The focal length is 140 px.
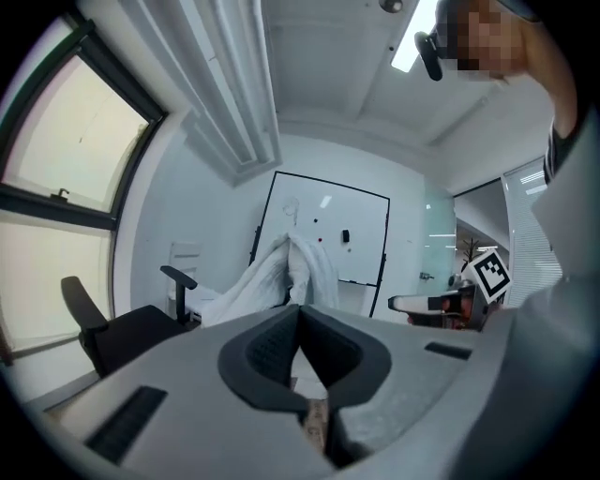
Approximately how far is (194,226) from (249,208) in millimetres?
656

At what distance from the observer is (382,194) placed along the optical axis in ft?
5.435

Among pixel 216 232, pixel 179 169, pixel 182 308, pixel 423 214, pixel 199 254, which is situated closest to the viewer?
pixel 182 308

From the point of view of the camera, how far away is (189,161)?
0.869 m

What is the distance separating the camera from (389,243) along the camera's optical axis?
1599 millimetres

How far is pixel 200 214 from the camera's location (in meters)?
1.149

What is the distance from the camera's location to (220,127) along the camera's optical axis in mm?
1060

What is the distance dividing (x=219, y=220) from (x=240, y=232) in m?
0.274

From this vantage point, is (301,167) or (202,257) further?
(301,167)

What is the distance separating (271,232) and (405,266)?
1.711 metres

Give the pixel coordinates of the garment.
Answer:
(281, 276)

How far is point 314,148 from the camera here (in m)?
1.719

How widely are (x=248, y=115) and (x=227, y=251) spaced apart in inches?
54.93

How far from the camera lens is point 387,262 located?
1574 mm

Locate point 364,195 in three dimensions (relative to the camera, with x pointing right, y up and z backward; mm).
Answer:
(647, 422, -1321)

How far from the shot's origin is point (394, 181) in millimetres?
1693

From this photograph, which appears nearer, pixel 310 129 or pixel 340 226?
pixel 340 226

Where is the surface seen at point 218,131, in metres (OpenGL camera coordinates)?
(-0.768, 1.008, -1.057)
